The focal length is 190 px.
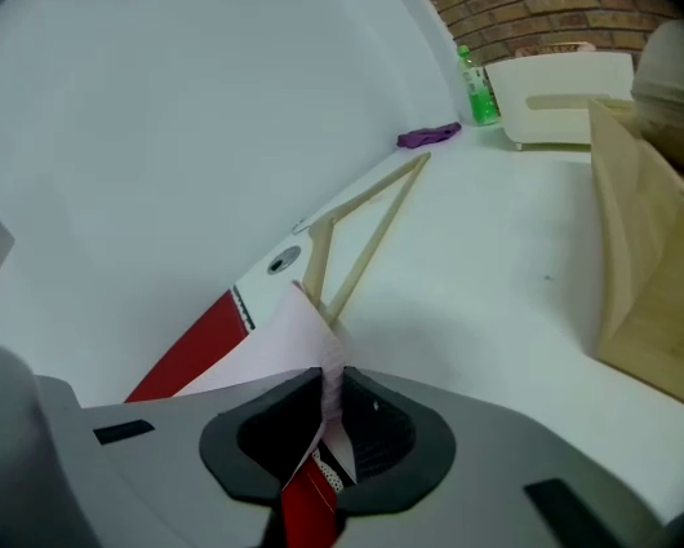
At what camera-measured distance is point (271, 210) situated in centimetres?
37.8

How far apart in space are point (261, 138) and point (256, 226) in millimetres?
183

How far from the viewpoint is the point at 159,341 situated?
294mm

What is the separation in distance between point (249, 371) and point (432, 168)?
1.262 feet

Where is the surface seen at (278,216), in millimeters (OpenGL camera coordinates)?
(-134, 122, -389)

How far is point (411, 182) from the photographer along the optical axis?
11.40 inches

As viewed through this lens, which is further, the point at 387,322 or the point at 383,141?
the point at 383,141

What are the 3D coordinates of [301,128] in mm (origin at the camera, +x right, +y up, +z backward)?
(-87, 323, -368)

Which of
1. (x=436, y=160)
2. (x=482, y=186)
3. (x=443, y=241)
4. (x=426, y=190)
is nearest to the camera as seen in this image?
(x=443, y=241)

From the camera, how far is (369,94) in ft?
1.435

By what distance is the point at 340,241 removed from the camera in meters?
0.257

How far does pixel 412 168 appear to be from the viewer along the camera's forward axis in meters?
0.335

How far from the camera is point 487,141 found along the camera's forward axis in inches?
11.16

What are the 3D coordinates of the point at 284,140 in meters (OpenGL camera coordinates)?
(-0.119, 0.284, -0.356)

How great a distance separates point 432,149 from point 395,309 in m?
0.419

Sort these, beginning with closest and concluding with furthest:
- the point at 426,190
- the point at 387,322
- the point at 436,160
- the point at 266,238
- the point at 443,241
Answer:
the point at 387,322 < the point at 443,241 < the point at 426,190 < the point at 436,160 < the point at 266,238

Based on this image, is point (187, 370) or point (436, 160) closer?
point (187, 370)

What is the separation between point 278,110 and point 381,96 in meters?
0.338

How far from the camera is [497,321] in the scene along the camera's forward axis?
0.322 ft

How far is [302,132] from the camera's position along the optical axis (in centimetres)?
37.2

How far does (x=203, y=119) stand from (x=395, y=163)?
41.3 cm

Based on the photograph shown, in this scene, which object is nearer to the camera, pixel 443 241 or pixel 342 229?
pixel 443 241

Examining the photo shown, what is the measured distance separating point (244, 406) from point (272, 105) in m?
0.494
